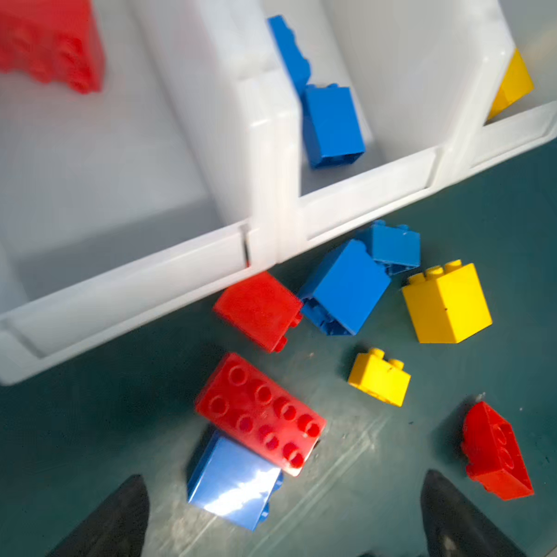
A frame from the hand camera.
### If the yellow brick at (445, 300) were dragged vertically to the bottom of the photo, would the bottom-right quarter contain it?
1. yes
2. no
1.

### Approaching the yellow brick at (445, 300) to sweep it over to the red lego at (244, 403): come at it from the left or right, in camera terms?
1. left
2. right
2.

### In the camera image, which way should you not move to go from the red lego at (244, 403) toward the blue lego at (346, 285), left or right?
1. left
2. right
1.

